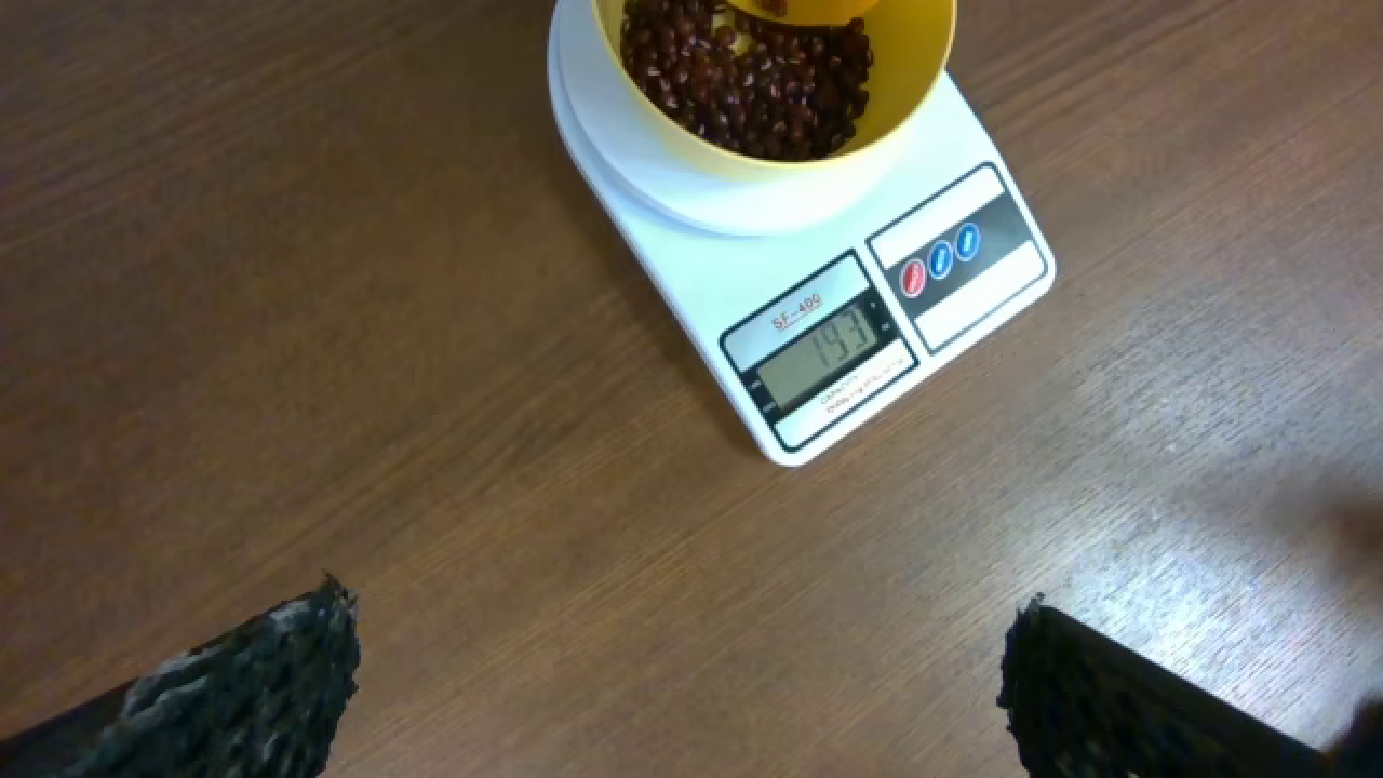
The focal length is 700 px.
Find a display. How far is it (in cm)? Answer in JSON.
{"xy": [843, 338], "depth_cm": 28.4}
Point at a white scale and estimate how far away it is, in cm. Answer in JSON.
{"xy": [837, 273], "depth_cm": 28.2}
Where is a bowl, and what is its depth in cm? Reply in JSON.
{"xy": [919, 55], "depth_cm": 24.5}
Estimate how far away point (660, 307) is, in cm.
29.4
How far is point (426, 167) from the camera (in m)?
0.29
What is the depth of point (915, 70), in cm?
24.4
